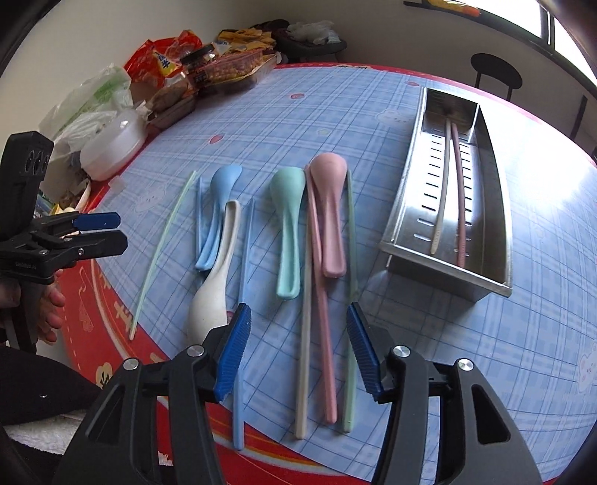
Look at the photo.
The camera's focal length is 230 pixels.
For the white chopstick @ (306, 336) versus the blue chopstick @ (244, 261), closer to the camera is the white chopstick.
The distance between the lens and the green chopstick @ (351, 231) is one hundred eighty-two millimetres.
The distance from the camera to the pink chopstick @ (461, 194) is one hundred seventy-four millimetres.
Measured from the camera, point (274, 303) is one hundred seventy-one millimetres away.
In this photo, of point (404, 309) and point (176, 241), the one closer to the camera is point (404, 309).
